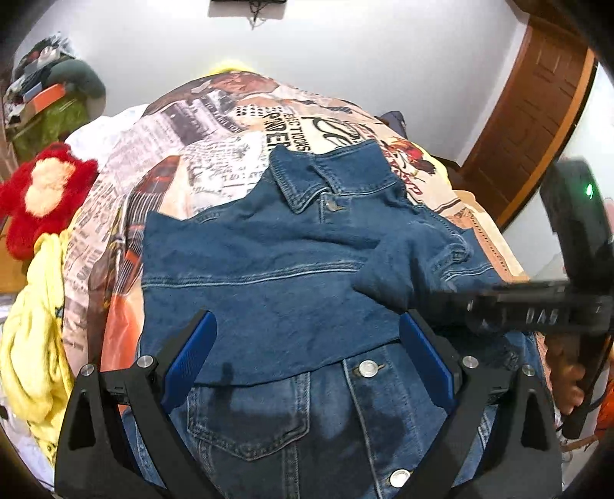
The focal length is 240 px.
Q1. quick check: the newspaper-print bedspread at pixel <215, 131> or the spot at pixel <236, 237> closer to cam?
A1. the spot at pixel <236, 237>

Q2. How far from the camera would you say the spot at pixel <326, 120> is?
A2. approx. 0.446 meters

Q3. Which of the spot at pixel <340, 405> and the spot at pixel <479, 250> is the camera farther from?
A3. the spot at pixel <479, 250>

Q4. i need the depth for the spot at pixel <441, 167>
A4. approx. 0.545 meters

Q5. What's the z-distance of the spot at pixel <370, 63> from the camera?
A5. approx. 1.134 meters

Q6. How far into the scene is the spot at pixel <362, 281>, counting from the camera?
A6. approx. 0.238 meters

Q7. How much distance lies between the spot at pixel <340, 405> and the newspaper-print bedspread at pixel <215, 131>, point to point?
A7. approx. 0.545 meters

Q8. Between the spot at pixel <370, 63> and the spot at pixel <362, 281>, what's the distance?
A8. approx. 1.550 meters

